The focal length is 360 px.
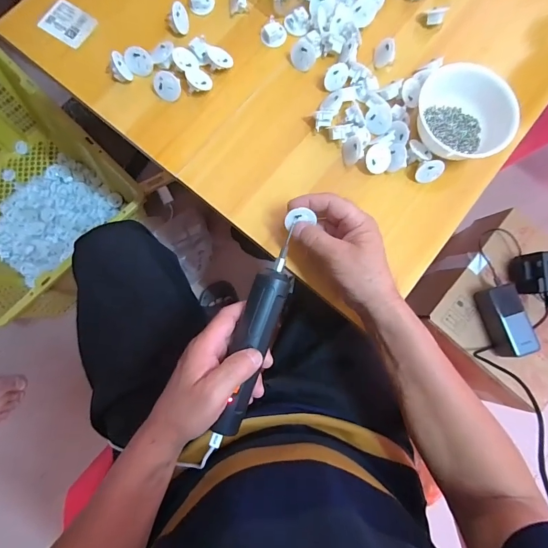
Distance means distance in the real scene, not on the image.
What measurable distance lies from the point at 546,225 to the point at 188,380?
110.6 centimetres

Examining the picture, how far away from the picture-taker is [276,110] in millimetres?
455

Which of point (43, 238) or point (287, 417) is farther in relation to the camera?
point (43, 238)

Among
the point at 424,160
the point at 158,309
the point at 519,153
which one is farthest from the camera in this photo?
the point at 519,153

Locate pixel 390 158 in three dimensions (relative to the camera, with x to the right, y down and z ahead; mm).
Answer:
(138, -137, 433)

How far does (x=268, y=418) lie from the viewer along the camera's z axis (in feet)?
1.448

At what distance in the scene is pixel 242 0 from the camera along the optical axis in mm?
449

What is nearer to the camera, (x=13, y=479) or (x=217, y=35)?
(x=217, y=35)

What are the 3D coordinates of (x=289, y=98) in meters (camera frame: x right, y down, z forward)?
(0.019, -0.220, 0.456)

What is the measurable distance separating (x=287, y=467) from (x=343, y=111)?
0.407 m

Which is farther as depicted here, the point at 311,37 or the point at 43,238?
the point at 43,238

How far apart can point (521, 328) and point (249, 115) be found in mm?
590

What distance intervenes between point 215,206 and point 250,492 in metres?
0.297

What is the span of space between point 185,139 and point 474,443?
0.444 m

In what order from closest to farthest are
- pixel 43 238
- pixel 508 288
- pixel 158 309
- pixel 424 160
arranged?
pixel 424 160, pixel 158 309, pixel 508 288, pixel 43 238

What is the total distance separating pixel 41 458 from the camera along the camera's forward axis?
2.784ft

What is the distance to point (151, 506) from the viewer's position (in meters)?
0.322

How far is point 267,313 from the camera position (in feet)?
1.118

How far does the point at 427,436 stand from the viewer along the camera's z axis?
1.151 ft

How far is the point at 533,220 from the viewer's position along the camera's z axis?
1.013 meters

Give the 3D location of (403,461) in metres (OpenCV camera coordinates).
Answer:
(0.157, 0.229, 0.439)

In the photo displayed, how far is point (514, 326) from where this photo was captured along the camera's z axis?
652 mm

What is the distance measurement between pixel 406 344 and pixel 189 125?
1.154 ft
